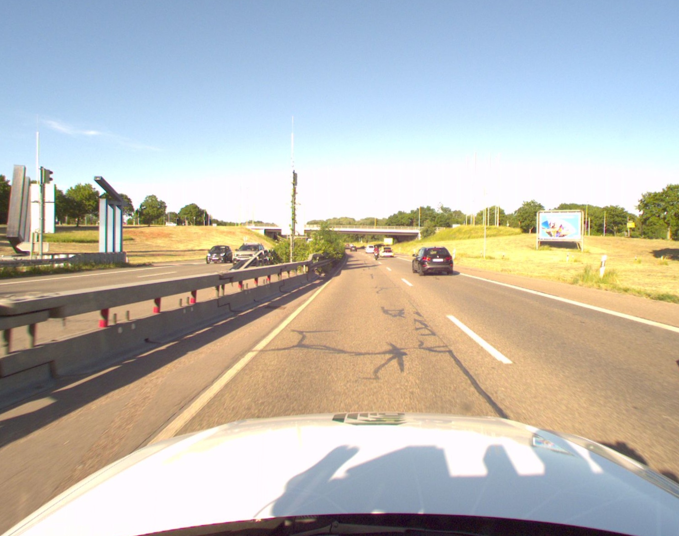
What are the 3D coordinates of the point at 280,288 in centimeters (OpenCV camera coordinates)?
(-193, 65, 1505)

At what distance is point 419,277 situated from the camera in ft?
71.1

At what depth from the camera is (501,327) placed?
26.3ft

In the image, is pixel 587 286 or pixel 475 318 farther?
pixel 587 286

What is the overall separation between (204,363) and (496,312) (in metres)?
6.63

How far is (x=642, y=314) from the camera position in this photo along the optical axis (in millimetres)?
9004

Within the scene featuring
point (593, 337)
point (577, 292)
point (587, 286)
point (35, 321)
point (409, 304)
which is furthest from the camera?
point (587, 286)

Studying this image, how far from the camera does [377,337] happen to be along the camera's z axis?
738 cm

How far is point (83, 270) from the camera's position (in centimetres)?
2654

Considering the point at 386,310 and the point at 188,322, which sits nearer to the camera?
the point at 188,322

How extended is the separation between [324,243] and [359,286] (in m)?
17.3

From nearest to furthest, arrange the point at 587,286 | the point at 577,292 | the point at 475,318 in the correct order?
the point at 475,318
the point at 577,292
the point at 587,286

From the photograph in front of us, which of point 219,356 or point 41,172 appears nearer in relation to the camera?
point 219,356

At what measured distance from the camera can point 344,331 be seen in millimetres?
8003

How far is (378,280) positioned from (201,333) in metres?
12.8

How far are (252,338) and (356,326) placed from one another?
2070 millimetres

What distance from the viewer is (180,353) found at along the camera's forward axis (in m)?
6.33

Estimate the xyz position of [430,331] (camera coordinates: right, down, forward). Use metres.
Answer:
(1.63, 1.10, 7.84)

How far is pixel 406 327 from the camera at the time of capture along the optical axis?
330 inches

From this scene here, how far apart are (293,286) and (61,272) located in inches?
610

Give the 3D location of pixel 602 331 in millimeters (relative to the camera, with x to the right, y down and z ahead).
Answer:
(4455, 1063, 7319)

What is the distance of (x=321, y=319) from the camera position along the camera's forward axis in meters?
9.51

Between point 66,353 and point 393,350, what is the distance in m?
4.15
